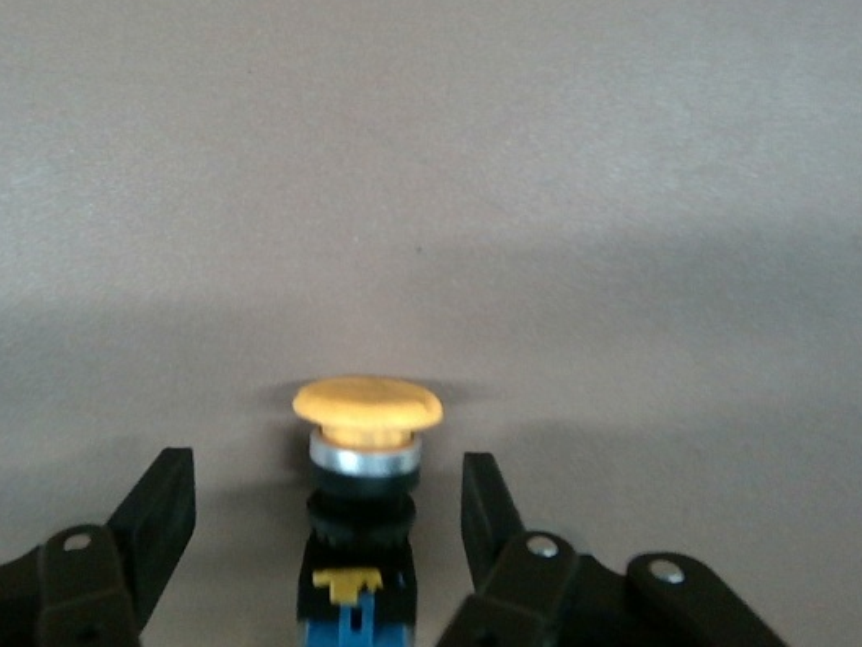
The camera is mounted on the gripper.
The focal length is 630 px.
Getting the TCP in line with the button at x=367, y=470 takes 11 millimeters right and 13 millimeters up.
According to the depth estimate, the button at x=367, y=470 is 153 millimeters from the camera.
